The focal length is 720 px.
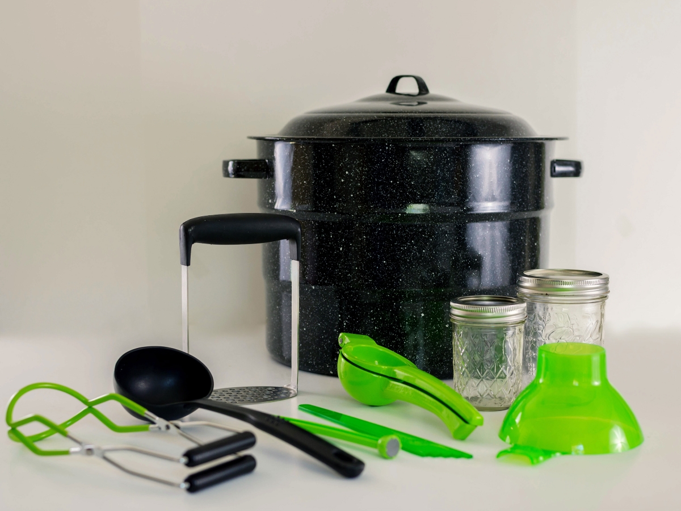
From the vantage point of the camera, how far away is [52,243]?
115 centimetres

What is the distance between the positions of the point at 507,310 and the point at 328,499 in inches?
11.4

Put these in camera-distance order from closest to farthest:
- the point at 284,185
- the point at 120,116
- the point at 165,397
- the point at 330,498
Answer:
1. the point at 330,498
2. the point at 165,397
3. the point at 284,185
4. the point at 120,116

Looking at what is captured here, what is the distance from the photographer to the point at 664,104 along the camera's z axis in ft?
4.01

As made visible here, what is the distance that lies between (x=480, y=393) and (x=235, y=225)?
12.6 inches

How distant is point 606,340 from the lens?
1088mm

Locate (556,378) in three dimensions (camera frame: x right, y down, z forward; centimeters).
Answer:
(19, 11, 65)

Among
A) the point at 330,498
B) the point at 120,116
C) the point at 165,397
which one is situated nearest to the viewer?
the point at 330,498

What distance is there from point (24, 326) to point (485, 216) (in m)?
0.76

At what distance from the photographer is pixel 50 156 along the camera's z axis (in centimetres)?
112

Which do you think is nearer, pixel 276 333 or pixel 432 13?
pixel 276 333

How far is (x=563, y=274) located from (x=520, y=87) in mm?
511

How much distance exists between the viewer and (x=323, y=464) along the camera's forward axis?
1.99 feet

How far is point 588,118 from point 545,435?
78 cm

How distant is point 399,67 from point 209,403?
76cm

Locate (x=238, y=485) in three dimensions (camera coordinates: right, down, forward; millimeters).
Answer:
(-81, 181, 569)

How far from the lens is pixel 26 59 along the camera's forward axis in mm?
1097

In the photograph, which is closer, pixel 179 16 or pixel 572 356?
pixel 572 356

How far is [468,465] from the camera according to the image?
61 centimetres

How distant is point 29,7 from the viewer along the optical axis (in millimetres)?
1091

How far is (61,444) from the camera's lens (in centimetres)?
65

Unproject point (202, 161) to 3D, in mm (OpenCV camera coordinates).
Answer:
(-226, -154, 1181)

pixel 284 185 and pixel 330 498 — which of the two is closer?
pixel 330 498
